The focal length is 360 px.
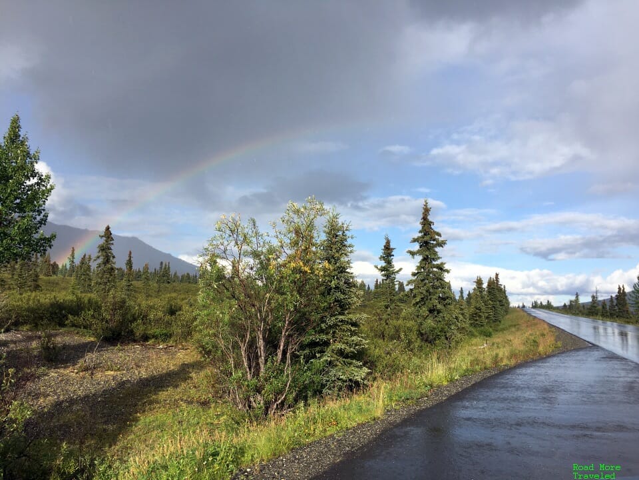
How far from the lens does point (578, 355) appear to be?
2330 centimetres

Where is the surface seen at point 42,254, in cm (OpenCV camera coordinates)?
(-1237, 64, 1611)

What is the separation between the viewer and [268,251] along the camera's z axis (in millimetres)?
12266

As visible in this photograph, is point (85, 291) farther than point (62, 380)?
Yes

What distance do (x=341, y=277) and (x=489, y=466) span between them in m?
9.33

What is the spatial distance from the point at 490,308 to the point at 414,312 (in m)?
39.2

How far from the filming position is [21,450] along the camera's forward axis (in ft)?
27.3

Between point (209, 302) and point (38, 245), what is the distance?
10801 mm

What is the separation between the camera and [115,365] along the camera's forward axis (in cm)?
2011

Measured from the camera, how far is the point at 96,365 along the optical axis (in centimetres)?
1970

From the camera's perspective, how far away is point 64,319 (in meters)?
27.8

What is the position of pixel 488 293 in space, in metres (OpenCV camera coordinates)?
(33.14, 10.53, 70.75)

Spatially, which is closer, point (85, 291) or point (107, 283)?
point (107, 283)

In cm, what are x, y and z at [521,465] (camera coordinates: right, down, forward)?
(428, 476, 762)

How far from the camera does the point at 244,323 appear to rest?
12.8 metres

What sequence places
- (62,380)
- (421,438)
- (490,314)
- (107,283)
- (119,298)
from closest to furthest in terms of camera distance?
(421,438) < (62,380) < (119,298) < (107,283) < (490,314)

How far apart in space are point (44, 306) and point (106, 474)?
24700 millimetres

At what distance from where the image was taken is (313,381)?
14.4m

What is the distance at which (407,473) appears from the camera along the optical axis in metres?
7.44

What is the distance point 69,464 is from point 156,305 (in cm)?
2577

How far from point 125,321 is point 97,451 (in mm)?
16558

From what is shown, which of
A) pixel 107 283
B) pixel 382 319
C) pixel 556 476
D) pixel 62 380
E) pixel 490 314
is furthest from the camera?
pixel 490 314

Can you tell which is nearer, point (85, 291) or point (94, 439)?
point (94, 439)
